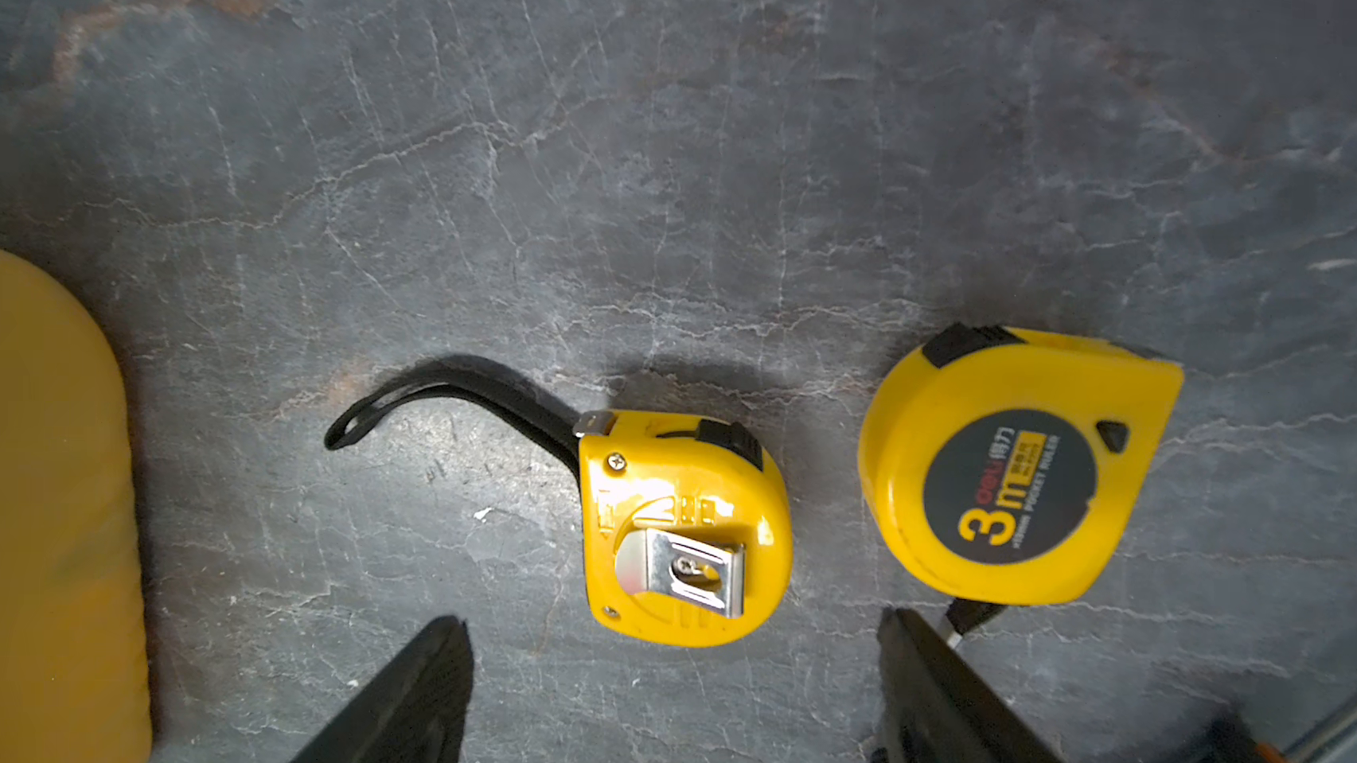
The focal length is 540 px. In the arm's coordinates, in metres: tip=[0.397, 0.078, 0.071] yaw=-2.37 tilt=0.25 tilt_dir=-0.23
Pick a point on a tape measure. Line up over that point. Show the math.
Tape measure: pixel (1011, 430)
Going straight down, the gripper lands at: (695, 535)
Error right in the picture ≈ 0.066 m
Error up in the picture ≈ 0.032 m
Picture right, in the arm's axes = (cos(yaw), sin(yaw)) = (cos(-2.37), sin(-2.37)) = (-0.717, -0.697)
Picture up, in the arm's axes = (-sin(yaw), cos(yaw)) = (0.697, -0.717)
Move = error right × picture right + error up × picture up = 0.066 × (-0.717, -0.697) + 0.032 × (0.697, -0.717) = (-0.025, -0.069) m
Goal = tip + move = (0.397, 0.078) + (-0.025, -0.069) = (0.372, 0.009) m
Length of the move = √((-0.025)² + (-0.069)²) = 0.073 m
Lined up before moving (within 0.02 m)? 0.073 ≥ 0.02, so no
